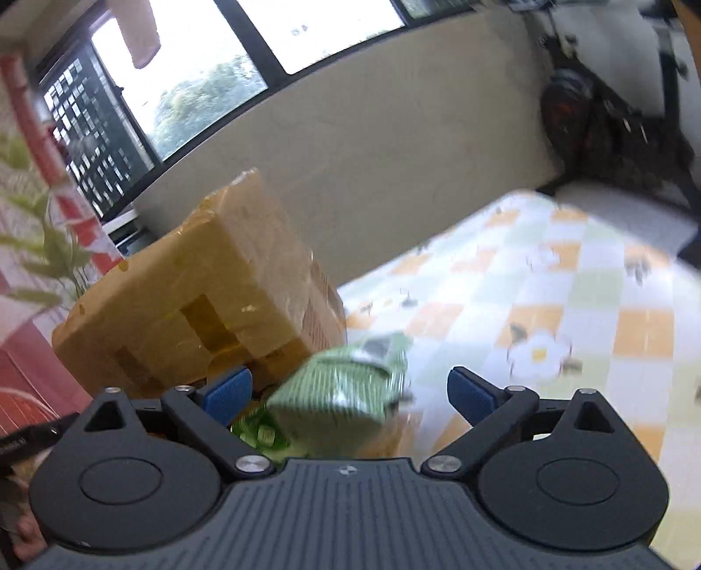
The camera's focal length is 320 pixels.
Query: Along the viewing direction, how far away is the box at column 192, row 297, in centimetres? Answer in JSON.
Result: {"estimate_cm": 24.0}
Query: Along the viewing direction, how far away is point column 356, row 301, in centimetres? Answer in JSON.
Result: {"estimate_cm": 47.7}
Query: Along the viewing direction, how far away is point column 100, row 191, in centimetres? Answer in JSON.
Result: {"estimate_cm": 145.8}
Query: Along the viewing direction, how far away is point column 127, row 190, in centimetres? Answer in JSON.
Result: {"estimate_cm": 143.4}
